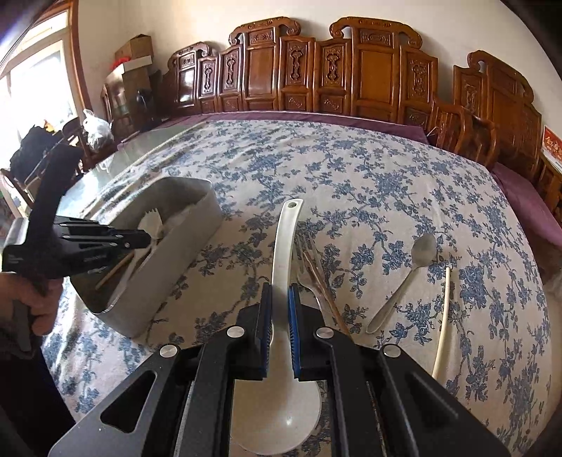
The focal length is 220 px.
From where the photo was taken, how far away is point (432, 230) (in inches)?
9.45

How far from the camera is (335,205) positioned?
0.288 meters

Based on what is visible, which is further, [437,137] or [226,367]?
[437,137]

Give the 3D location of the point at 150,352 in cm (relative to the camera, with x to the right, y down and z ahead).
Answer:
(-12.5, 11.1, 16.0)

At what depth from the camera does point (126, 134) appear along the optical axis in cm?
132.0

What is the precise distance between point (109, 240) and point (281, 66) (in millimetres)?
1357

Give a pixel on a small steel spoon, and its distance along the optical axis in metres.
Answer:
(404, 281), 0.196 metres

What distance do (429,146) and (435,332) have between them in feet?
1.701

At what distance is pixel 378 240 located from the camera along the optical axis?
238 millimetres

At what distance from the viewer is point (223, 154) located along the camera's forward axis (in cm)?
44.6

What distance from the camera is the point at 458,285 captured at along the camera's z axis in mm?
179

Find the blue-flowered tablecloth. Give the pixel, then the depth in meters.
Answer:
[369, 168], 0.359 meters

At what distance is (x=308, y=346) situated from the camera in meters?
0.076

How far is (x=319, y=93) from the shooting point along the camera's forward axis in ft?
3.354

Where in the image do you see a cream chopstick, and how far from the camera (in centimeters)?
(445, 316), 15.5 centimeters

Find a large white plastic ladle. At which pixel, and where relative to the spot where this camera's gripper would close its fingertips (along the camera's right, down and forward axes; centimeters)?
(281, 404), offset (0.0, 9.4, 0.3)

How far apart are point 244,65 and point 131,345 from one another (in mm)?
1560

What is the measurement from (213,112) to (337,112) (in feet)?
2.983

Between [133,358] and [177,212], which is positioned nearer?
[133,358]

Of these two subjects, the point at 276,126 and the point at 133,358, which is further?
the point at 276,126

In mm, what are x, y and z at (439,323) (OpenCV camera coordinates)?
(155, 84, 156)
